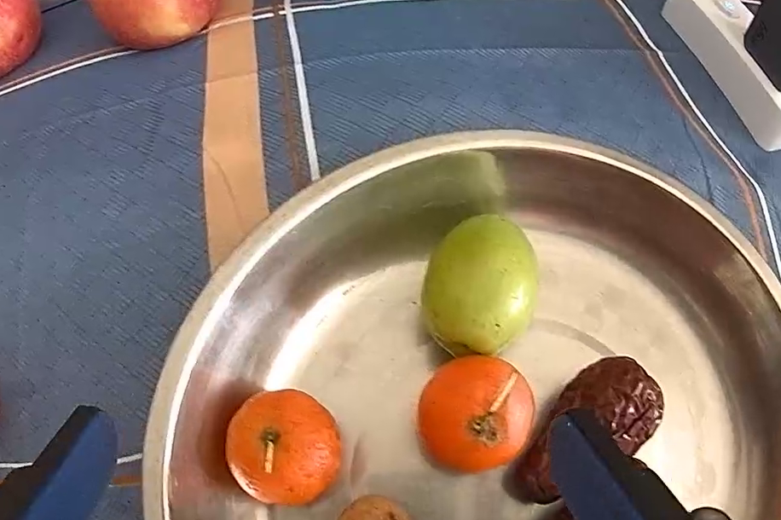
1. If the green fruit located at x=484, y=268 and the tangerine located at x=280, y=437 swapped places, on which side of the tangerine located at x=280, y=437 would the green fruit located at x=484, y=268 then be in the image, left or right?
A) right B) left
B
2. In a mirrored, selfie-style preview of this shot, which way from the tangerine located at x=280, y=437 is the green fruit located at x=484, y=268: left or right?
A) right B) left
B
